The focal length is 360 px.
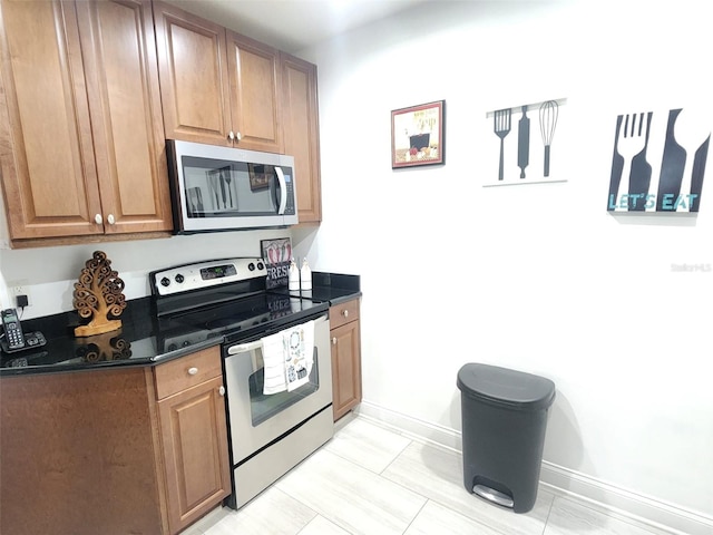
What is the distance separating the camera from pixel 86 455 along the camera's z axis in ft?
4.79

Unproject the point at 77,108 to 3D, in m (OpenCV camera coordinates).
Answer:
(-1.13, -0.64, 1.47)

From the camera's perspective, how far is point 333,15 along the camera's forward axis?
6.73ft

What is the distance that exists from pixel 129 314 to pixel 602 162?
96.3 inches

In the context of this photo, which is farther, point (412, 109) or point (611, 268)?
point (412, 109)

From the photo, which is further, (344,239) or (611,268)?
(344,239)

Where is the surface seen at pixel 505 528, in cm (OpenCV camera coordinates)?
(68, 120, 167)

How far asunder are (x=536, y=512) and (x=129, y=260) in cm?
245

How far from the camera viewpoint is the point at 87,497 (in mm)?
1490

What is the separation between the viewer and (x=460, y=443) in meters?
2.18

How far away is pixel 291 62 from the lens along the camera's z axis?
7.43 ft

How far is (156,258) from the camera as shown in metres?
2.07

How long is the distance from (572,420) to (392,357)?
3.43ft

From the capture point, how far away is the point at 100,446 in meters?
1.46

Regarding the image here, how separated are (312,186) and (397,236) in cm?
70

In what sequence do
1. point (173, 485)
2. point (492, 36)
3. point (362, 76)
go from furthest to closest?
point (362, 76), point (492, 36), point (173, 485)

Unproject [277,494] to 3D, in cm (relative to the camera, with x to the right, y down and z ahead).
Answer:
(-41, 119, 191)

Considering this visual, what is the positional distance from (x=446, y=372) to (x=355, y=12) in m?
2.15

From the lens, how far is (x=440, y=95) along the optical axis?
2.01m

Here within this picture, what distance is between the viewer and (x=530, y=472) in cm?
170

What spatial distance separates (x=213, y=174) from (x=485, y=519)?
2153 millimetres

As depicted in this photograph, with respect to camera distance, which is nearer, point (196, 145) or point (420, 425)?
point (196, 145)

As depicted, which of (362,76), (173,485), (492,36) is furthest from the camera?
(362,76)
